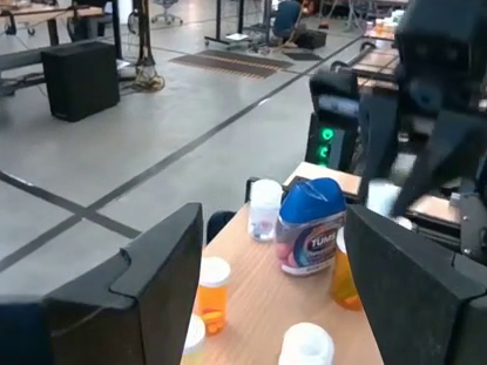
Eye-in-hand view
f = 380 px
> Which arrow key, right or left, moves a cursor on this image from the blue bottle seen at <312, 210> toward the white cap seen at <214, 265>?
Left
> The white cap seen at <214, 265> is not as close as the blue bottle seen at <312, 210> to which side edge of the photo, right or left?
Right
